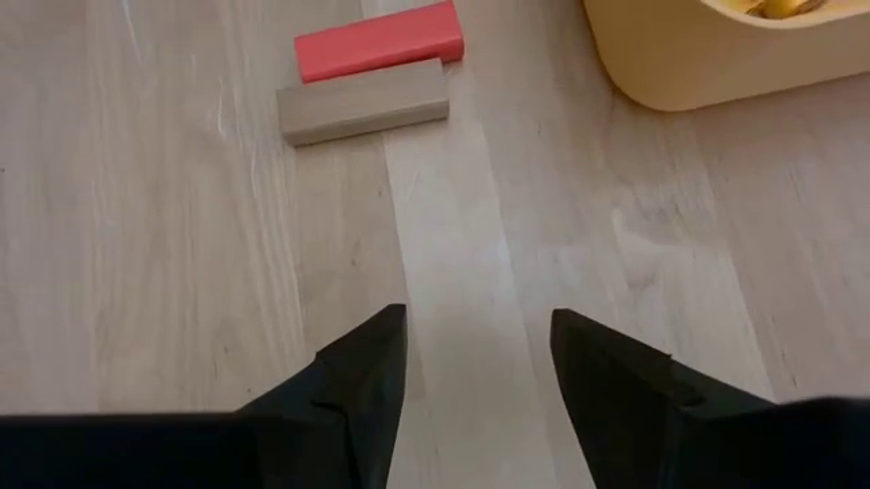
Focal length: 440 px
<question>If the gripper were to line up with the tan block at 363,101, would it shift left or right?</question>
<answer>Left.</answer>
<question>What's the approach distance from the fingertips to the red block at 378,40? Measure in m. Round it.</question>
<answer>0.13 m.</answer>
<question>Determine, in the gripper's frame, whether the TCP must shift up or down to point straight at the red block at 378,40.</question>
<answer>Up.</answer>
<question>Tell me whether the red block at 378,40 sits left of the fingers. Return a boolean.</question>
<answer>True</answer>
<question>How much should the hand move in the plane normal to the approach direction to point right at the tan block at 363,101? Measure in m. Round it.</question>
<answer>0.04 m to the left, 0.05 m up.</answer>
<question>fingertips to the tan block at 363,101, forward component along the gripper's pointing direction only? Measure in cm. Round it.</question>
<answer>11 cm.</answer>
